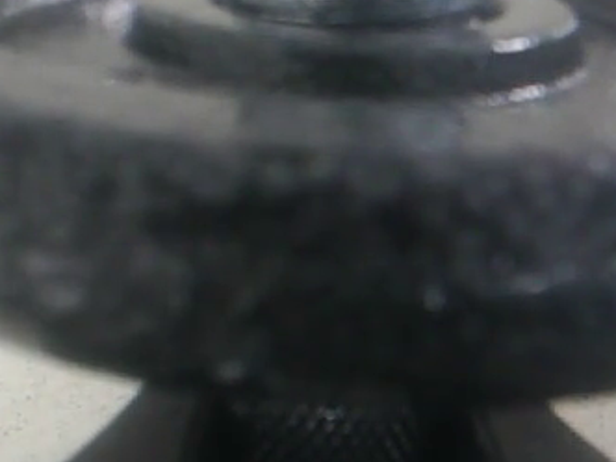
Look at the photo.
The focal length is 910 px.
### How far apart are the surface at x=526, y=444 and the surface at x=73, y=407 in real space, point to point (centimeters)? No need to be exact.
approximately 17cm

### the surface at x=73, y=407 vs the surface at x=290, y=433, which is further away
the surface at x=73, y=407

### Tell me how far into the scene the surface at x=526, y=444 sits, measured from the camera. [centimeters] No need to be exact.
approximately 9cm

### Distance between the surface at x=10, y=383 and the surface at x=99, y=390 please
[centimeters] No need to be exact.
approximately 2cm

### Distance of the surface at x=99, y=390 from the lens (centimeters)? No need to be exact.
approximately 23cm

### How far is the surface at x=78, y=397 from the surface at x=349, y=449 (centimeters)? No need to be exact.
approximately 15cm

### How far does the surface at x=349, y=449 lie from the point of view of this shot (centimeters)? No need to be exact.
approximately 10cm

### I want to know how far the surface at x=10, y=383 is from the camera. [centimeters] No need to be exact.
approximately 23cm

